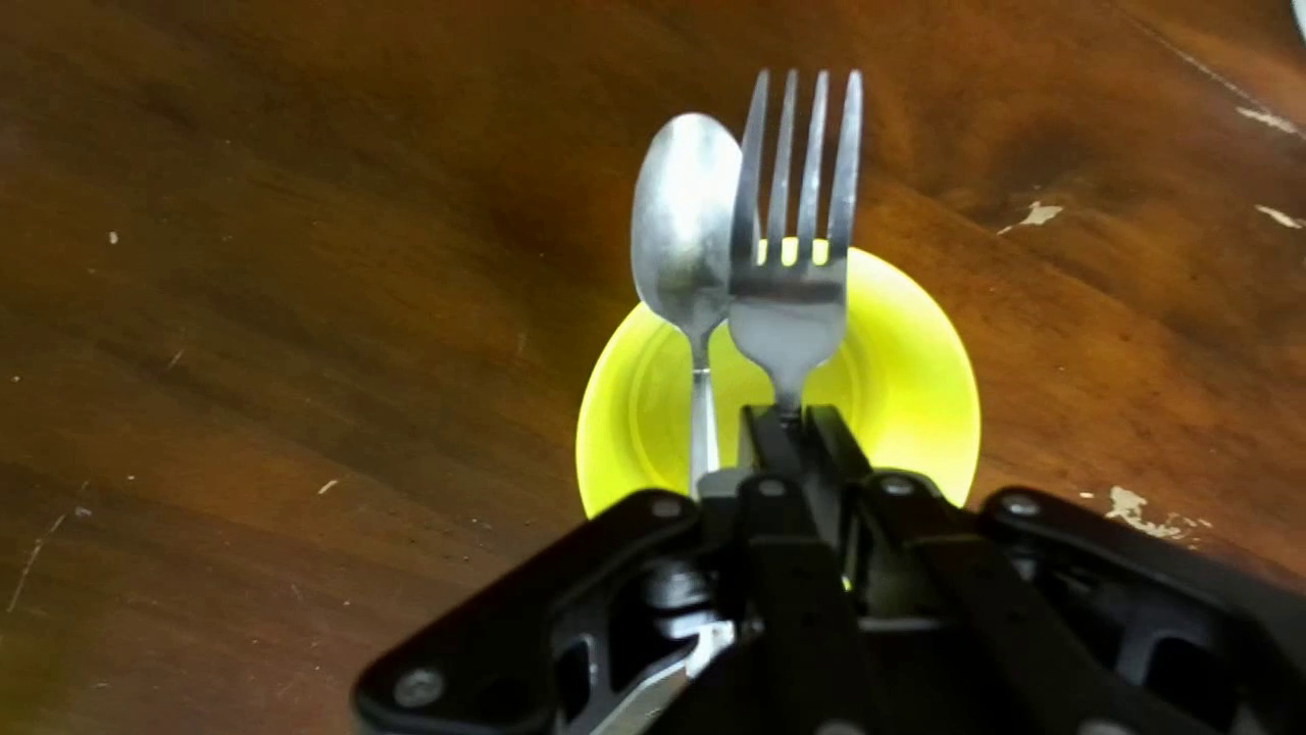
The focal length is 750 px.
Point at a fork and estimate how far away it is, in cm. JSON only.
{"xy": [787, 268], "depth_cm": 17.5}
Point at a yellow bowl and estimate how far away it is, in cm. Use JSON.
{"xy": [895, 379], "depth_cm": 26.2}
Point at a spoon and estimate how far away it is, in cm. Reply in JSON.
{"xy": [687, 182], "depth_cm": 18.0}
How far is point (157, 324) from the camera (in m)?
0.23
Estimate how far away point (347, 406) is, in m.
0.25
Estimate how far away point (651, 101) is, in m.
0.24
